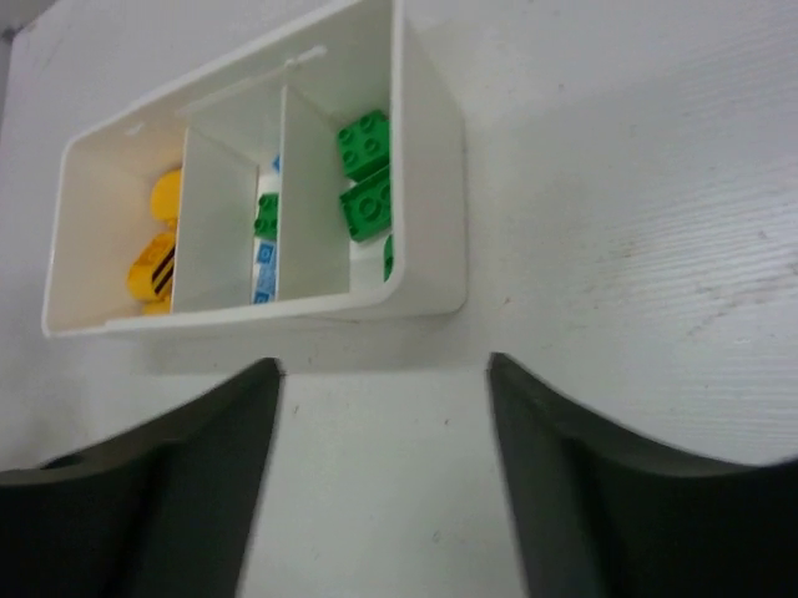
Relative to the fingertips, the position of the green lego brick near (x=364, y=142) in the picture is higher.
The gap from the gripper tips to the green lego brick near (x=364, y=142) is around 18cm.
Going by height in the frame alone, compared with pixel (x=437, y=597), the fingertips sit higher.
